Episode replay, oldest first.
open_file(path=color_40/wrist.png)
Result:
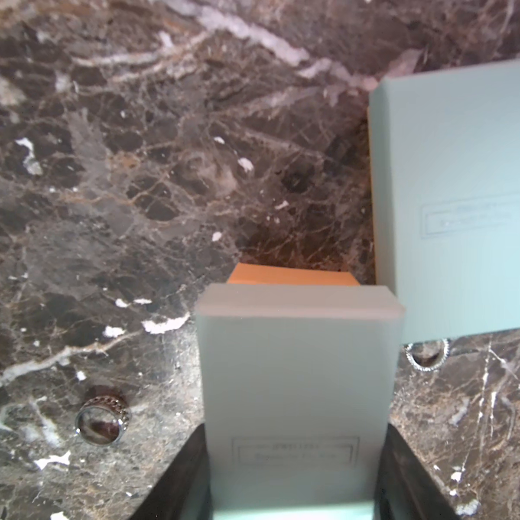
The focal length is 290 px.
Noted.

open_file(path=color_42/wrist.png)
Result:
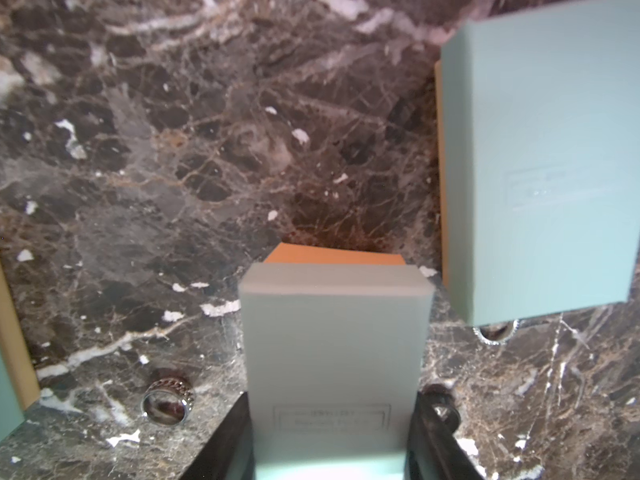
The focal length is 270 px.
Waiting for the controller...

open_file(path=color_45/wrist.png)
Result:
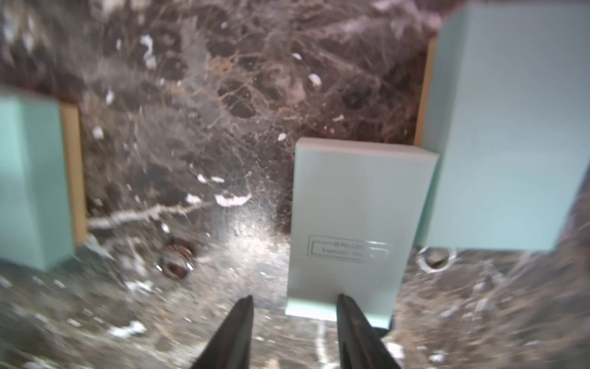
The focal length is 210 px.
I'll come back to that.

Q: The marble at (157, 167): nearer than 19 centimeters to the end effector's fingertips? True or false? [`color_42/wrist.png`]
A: True
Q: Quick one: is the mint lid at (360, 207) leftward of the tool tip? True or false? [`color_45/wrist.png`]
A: False
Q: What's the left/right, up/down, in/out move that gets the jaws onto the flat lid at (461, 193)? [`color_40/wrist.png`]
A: Right by 5.1 centimeters / up by 6.7 centimeters / forward by 2.7 centimeters
